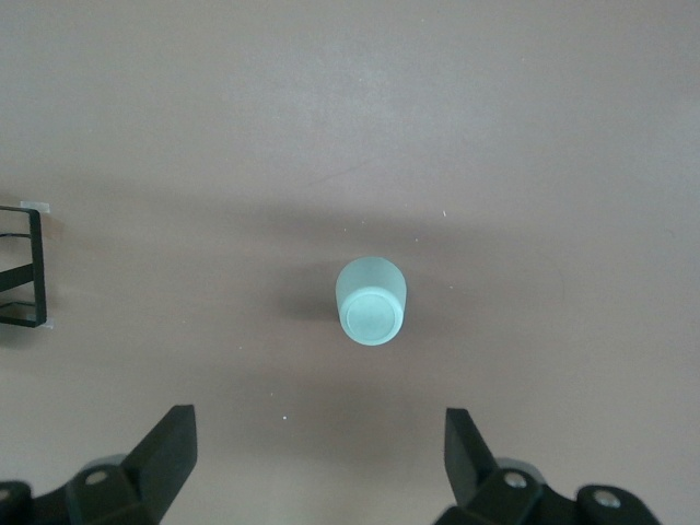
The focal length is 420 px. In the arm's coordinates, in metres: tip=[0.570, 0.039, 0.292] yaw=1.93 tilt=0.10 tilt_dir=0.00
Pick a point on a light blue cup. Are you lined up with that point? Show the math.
Light blue cup: pixel (370, 287)
Spot straight below the gripper: (349, 261)
Offset right in the image ≈ 0.022 m
Offset up in the image ≈ -0.008 m
Image right, in the arm's axes = (cos(yaw), sin(yaw)) = (cos(1.93), sin(1.93)) = (-0.352, 0.936)
Image up, in the arm's axes = (-sin(yaw), cos(yaw)) = (-0.936, -0.352)
Move = offset right × image right + offset up × image up = 0.022 × (-0.352, 0.936) + (-0.008) × (-0.936, -0.352) = (0.000, 0.023) m
Target = tip + move = (0.570, 0.039) + (0.000, 0.023) = (0.570, 0.062) m
Length of the move = √(0.000² + 0.023²) = 0.023 m
Lined up (within 0.02 m)? 0.023 ≥ 0.02, so no
